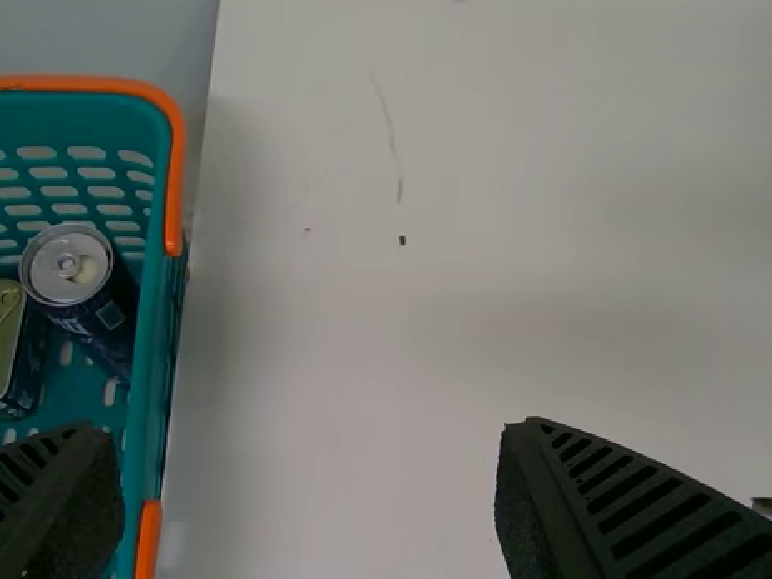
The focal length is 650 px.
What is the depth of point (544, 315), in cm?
37.7
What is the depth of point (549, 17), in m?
0.451
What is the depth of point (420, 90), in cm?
42.9
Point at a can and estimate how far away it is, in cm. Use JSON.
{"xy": [74, 273], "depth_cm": 37.0}
